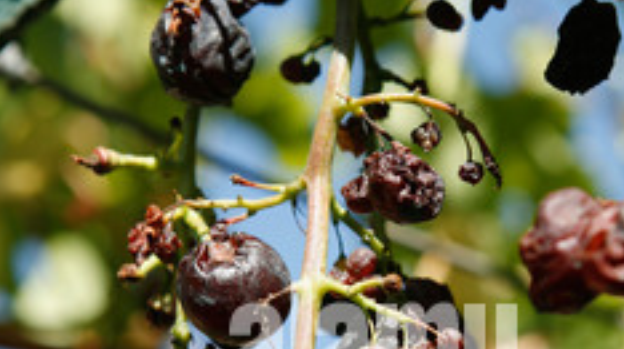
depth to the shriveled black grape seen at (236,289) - 31 centimeters
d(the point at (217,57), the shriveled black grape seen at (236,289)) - 4 centimeters
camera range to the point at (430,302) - 33 centimeters
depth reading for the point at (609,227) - 31 centimeters
